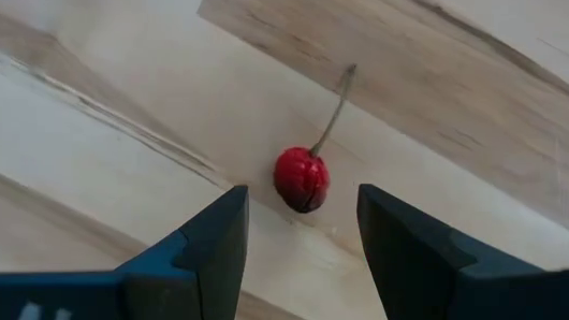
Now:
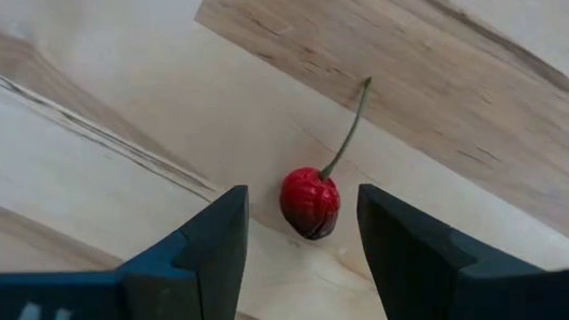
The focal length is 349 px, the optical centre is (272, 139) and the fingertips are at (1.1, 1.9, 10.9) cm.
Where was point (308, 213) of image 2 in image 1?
[299, 186]
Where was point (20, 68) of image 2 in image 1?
[45, 58]
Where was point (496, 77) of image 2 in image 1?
[472, 65]
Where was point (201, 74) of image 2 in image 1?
[202, 62]
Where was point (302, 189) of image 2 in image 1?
[293, 165]
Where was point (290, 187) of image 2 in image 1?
[283, 164]
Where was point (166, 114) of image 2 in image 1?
[172, 99]
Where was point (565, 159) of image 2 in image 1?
[539, 141]
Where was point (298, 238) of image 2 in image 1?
[291, 214]
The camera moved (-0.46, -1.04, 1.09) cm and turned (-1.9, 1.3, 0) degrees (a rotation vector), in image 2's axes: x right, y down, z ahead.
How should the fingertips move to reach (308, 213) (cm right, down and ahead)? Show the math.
Same point in image 1: (299, 186)
Lens distortion: small
Corrected for the turn = (299, 186) rotated by (1.9, -1.3, 0) degrees = (291, 174)
Disparity in y = 174 - 213 = -39 px
Pixels from centre = 174 - 139 = 35 px
Depth = (focal length * move down - pixels from centre * move ahead) / disparity = (349 * (-1.04) - 35 * 1.09) / (-39) = (-362.96 - 38.15) / (-39) = -401.11 / (-39) = 10.3 cm
Right of the camera = (x - centre x) * depth / focal length = (308 - 272) * 10.3 / 349 = 1.1 cm
Down from the camera = (y - centre y) * depth / focal length = (213 - 139) * 10.3 / 349 = 2.2 cm
From the fingertips = (right, down, depth) - fingertips = (1.1, 2.2, 10.3) - (1.1, 1.9, 10.9) = (0.0, 0.3, -0.6) cm
Would closing now pinch that exact spot? yes
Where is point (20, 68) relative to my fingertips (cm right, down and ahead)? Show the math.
Same point in image 1: (45, 58)
Lens distortion: small
Corrected for the turn = (45, 58) rotated by (1.9, -1.3, 0) degrees = (32, 44)
Disparity in y = 44 - 68 = -24 px
Pixels from centre = 44 - 139 = -95 px
Depth = (focal length * move down - pixels from centre * move ahead) / disparity = (349 * (-1.04) - (-95) * 1.09) / (-24) = (-362.96 - (-103.55)) / (-24) = -259.41 / (-24) = 10.8 cm
Right of the camera = (x - centre x) * depth / focal length = (20 - 272) * 10.8 / 349 = -7.8 cm
Down from the camera = (y - centre y) * depth / focal length = (68 - 139) * 10.8 / 349 = -2.2 cm
From the fingertips = (right, down, depth) - fingertips = (-7.8, -2.2, 10.8) - (1.1, 1.9, 10.9) = (-8.9, -4.1, -0.1) cm
Would closing now pinch that exact spot? no
